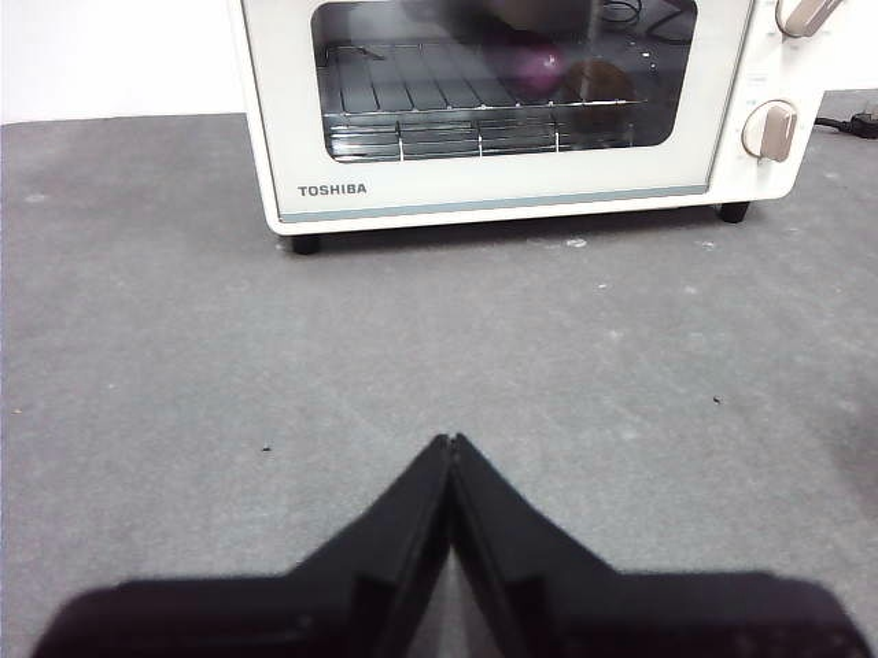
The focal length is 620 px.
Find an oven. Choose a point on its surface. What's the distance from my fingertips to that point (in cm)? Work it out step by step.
Where the fingertips would meet: pixel (454, 479), depth ≈ 12.3 cm
Oven: pixel (401, 113), depth ≈ 37.2 cm
Forward = object depth − fingertip depth = 37.2 − 12.3 = 24.9 cm
Right of the fingertips ≈ -3.0 cm
Down from the fingertips ≈ -15.9 cm
Straight-line distance = √(forward² + right² + down²) = √(24.9² + (-3.0)² + (-15.9)²) = 29.7 cm
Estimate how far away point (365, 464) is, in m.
0.28
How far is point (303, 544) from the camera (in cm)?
24.5
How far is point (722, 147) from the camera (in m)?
0.41
